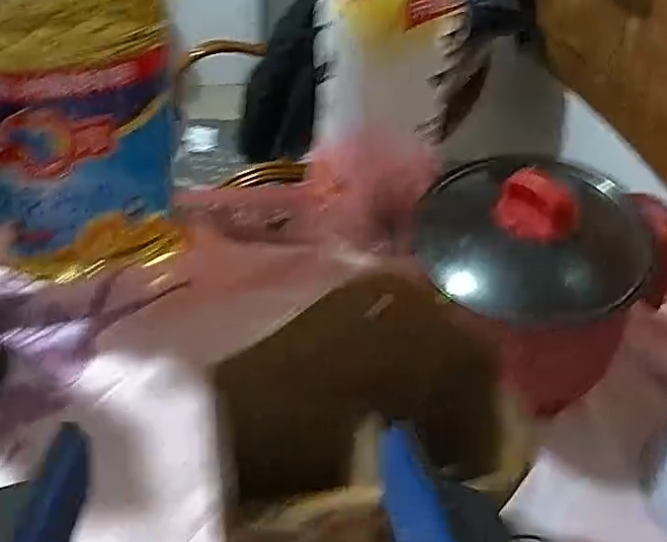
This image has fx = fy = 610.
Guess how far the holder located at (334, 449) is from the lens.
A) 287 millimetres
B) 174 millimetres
A
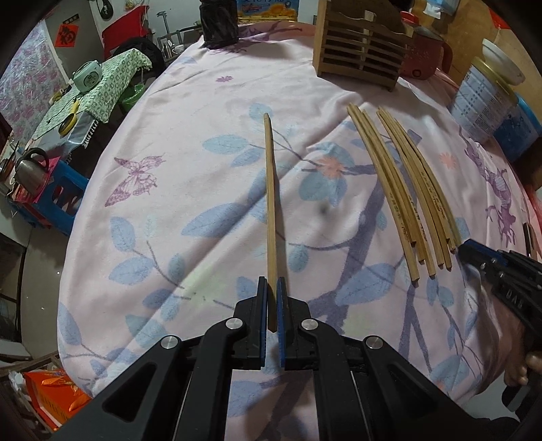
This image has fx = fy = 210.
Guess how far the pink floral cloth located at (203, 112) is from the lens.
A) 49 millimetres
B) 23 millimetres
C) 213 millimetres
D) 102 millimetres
C
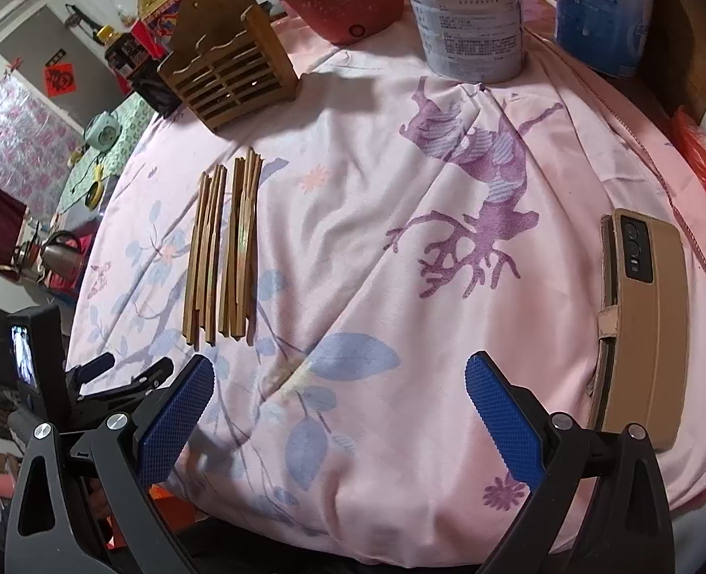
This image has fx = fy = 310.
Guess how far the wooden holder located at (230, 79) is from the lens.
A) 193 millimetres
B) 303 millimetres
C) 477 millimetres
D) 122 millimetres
B
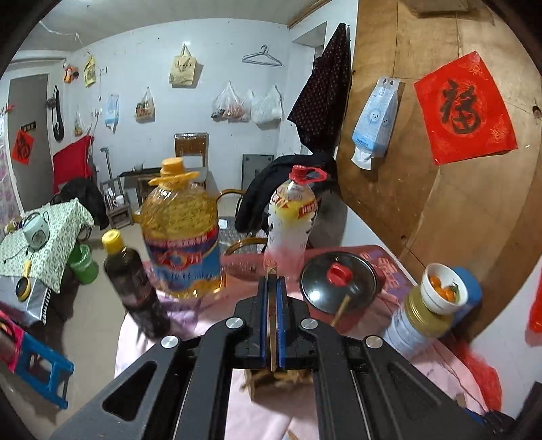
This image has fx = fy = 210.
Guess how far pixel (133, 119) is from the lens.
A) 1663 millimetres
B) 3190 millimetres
A
